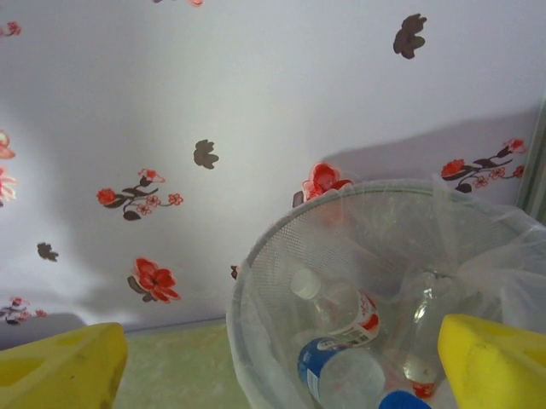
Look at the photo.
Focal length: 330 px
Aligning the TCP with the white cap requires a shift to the right.
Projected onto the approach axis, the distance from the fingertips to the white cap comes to 23 centimeters.
